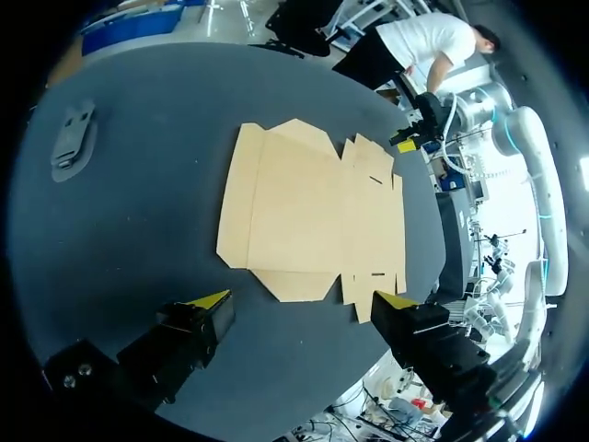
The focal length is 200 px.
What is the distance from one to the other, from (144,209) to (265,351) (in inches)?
8.40

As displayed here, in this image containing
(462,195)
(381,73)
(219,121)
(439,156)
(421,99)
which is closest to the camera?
(219,121)

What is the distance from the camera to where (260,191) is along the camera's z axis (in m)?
0.23

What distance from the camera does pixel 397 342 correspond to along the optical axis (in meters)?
0.07

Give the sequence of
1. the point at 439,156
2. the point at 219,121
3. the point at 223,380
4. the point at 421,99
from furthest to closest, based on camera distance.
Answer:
the point at 439,156 > the point at 421,99 > the point at 219,121 > the point at 223,380

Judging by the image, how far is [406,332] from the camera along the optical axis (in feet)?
0.22

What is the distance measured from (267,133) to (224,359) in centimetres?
29.6

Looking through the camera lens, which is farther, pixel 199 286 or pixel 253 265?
pixel 253 265

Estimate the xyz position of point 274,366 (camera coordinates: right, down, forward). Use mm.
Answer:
(-36, 180, 202)

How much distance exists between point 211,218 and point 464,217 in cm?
166.7

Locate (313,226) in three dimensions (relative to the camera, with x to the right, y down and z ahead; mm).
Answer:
(15, -1, 269)

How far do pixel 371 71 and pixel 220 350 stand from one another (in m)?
1.40

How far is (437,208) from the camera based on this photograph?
653 mm

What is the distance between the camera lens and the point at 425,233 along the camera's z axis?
52.2 cm

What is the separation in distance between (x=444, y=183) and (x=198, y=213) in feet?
13.99

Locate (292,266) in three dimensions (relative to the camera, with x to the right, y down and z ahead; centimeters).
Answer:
(-1.3, 4.9, 24.1)

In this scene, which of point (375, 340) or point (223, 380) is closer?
point (223, 380)

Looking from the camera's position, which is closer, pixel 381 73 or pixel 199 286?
pixel 199 286

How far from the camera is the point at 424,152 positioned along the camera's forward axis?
307.2 centimetres

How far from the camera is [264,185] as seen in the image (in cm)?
23.6

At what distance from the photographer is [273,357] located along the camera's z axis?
0.671ft

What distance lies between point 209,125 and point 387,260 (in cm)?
39.0

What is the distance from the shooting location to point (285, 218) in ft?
0.81
